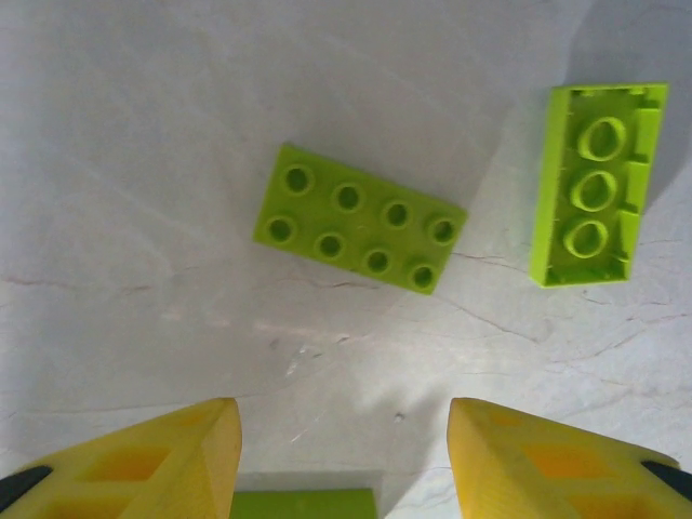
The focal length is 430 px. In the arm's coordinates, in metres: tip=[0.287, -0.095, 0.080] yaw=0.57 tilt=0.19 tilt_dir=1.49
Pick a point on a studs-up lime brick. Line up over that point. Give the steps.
Studs-up lime brick: at (360, 233)
Where the gripper would land: (321, 306)
Gap right in the image ≈ 0.012 m
Gap up in the image ≈ 0.029 m
Image right, in the arm's axes = (cos(yaw), sin(yaw)) = (cos(0.57), sin(0.57)) = (0.842, 0.540)
Image up, in the arm's axes = (-sin(yaw), cos(yaw)) = (-0.540, 0.842)
Move = gap right * image right + gap up * image up = 0.012 * (0.842, 0.540) + 0.029 * (-0.540, 0.842) = (-0.006, 0.031) m
Goal = tip + move = (0.287, -0.095) + (-0.006, 0.031) = (0.281, -0.064) m
Length of the move = sqrt((-0.006)^2 + 0.031^2) = 0.032 m
Lined up already (within 0.02 m)? 0.032 >= 0.02, so no
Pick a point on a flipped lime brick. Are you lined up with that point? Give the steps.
Flipped lime brick: at (595, 184)
Where the gripper would land: (321, 306)
Gap right in the image ≈ 0.088 m
Gap up in the image ≈ 0.043 m
Image right, in the arm's axes = (cos(yaw), sin(yaw)) = (cos(0.57), sin(0.57)) = (0.842, 0.540)
Image up, in the arm's axes = (-sin(yaw), cos(yaw)) = (-0.540, 0.842)
Move = gap right * image right + gap up * image up = 0.088 * (0.842, 0.540) + 0.043 * (-0.540, 0.842) = (0.051, 0.084) m
Goal = tip + move = (0.287, -0.095) + (0.051, 0.084) = (0.338, -0.011) m
Length of the move = sqrt(0.051^2 + 0.084^2) = 0.098 m
Lined up (within 0.02 m)? 0.098 >= 0.02, so no
